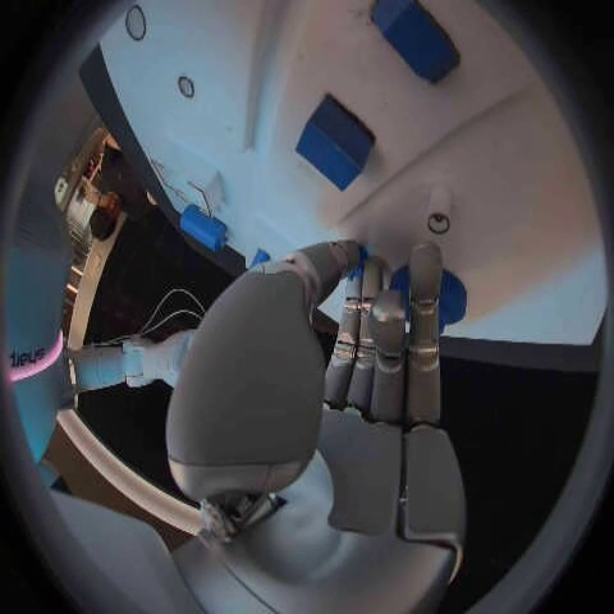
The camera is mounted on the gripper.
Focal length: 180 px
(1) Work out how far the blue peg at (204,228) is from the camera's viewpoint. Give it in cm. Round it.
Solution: 19
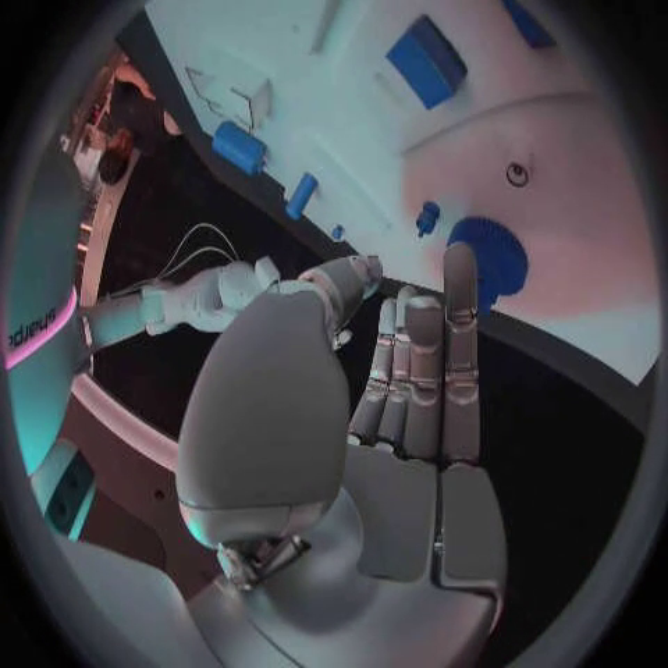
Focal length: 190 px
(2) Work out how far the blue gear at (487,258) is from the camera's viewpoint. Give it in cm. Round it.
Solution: 9
